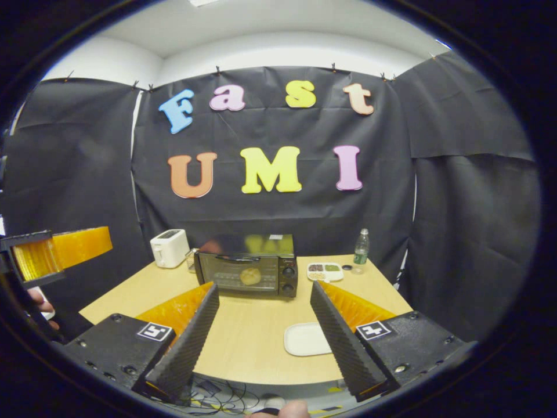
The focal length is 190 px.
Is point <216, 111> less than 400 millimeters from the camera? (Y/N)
N

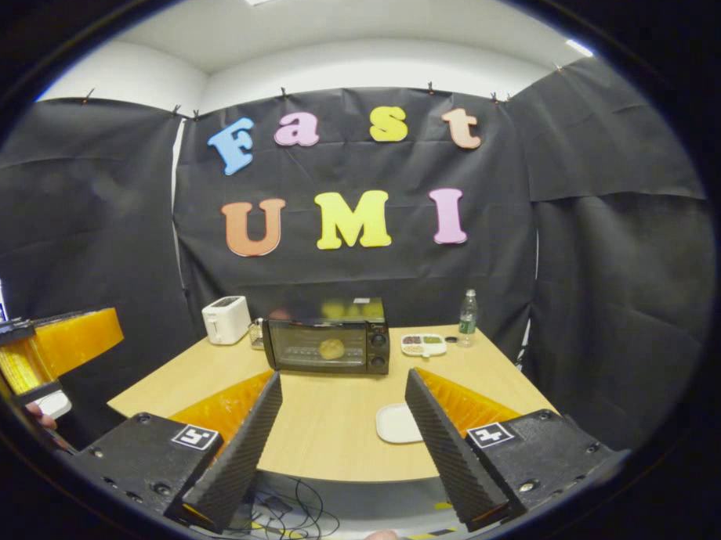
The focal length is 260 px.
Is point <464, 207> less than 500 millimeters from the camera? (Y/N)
N

